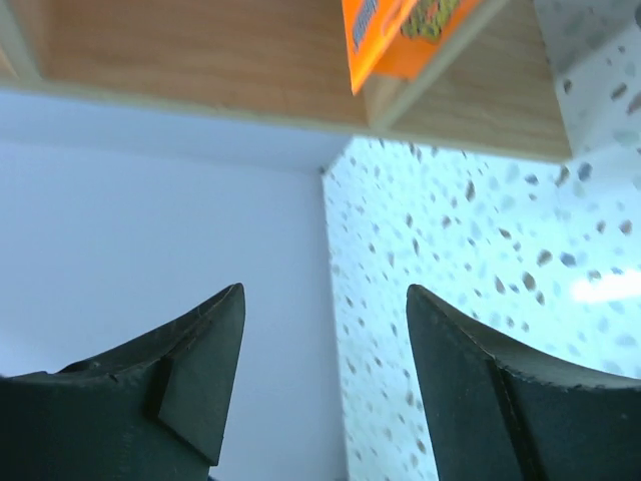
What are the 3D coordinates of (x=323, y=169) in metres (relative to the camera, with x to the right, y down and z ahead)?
(-0.014, -0.193, 0.991)

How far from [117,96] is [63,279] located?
679 millimetres

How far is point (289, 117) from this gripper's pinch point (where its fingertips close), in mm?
159

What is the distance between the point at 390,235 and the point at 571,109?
1.148 feet

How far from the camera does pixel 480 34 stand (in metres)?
0.363

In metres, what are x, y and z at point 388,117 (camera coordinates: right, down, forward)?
(0.042, -0.090, 0.276)

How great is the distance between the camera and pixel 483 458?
7.8cm

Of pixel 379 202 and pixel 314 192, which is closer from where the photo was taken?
pixel 379 202

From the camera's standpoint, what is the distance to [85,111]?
72.0 centimetres

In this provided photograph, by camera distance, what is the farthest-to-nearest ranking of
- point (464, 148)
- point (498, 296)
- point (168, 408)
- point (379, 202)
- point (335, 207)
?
point (335, 207) > point (379, 202) > point (498, 296) > point (464, 148) > point (168, 408)

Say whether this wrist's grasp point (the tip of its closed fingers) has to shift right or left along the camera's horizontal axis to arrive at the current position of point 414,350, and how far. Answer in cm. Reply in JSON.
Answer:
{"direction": "right", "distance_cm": 3.1}

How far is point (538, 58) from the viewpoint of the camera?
0.385 metres

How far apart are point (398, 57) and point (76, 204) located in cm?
81.5

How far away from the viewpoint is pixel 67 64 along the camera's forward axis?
0.720 feet

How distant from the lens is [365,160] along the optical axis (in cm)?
77.1

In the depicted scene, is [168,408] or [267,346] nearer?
[168,408]

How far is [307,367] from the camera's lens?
88.7 centimetres

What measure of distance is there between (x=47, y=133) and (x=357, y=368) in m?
0.772

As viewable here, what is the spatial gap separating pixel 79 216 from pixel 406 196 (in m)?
0.659

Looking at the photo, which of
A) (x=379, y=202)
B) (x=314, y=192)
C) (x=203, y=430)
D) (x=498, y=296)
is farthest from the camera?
(x=314, y=192)

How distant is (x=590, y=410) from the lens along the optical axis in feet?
0.156

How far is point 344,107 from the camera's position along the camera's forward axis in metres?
0.281

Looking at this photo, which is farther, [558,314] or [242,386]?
[242,386]

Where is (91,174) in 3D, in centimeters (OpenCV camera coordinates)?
(-50.6, -15.3, 83.4)

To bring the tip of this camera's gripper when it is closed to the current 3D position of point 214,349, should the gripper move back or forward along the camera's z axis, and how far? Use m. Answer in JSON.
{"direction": "back", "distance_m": 0.038}

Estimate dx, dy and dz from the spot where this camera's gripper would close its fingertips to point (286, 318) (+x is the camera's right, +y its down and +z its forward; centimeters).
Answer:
(-9.3, 14.5, 75.3)

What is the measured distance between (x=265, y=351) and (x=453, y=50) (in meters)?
0.761
